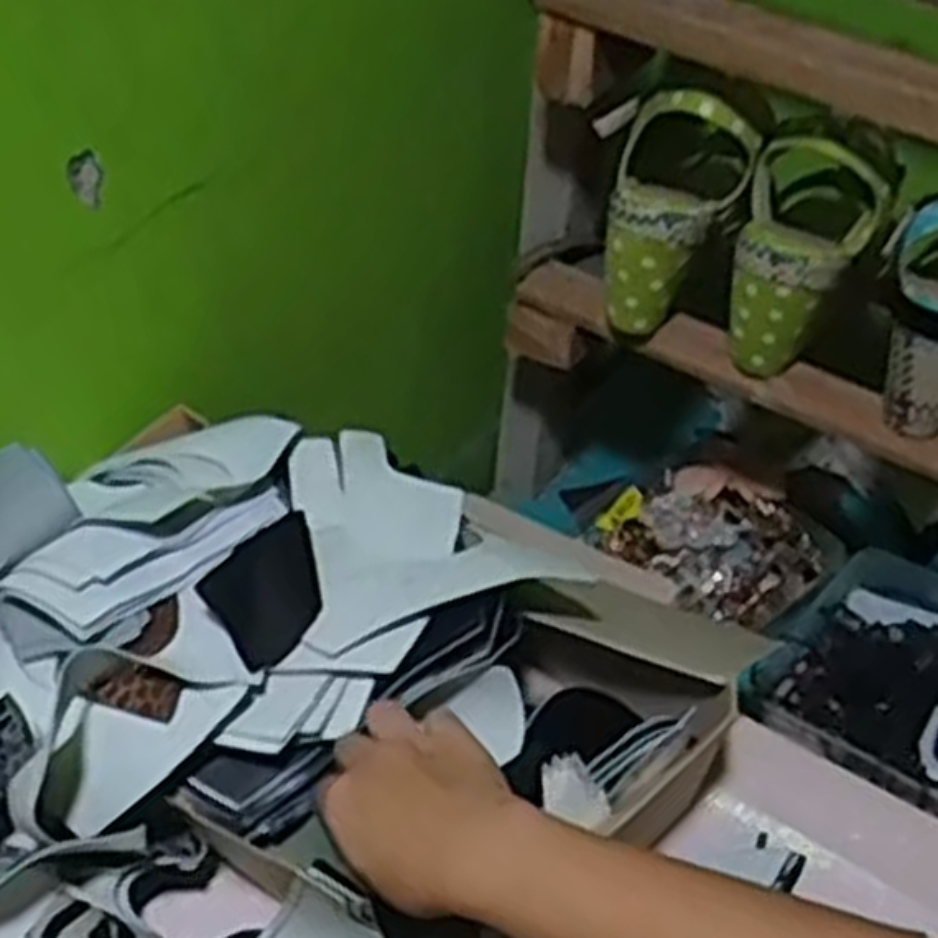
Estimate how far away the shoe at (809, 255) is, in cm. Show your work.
Opposite edges: (871, 160), (736, 368)
True size parallel to the image plane ≈ 14.6 cm
Size in the image = √((871 - 736)² + (368 - 160)²) = 248 px
Focal length ≈ 1310 px
Depth = focal length × true size / size in the image = 1310 × 14.6 / 248 = 77.1 cm
